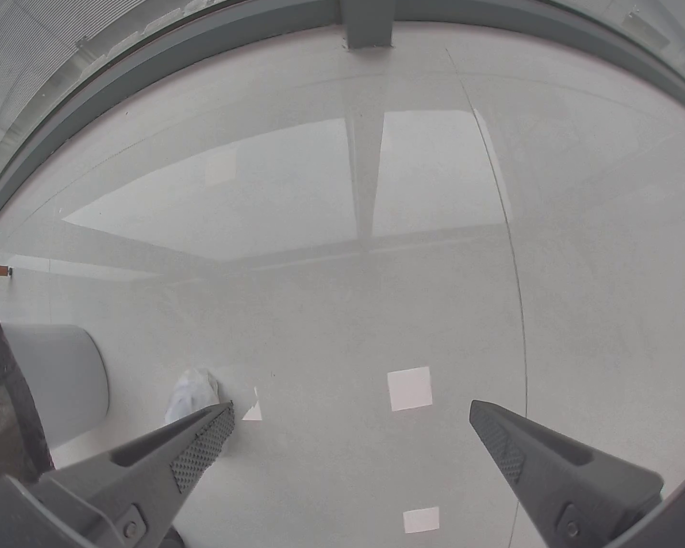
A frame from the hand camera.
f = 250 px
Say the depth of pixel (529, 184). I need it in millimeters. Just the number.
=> 244
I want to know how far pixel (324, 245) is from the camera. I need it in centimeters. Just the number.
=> 26
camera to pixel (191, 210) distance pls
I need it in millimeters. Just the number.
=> 280
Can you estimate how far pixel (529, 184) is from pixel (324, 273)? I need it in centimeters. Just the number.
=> 26
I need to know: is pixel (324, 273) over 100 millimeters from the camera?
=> yes
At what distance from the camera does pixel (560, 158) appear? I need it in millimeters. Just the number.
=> 242
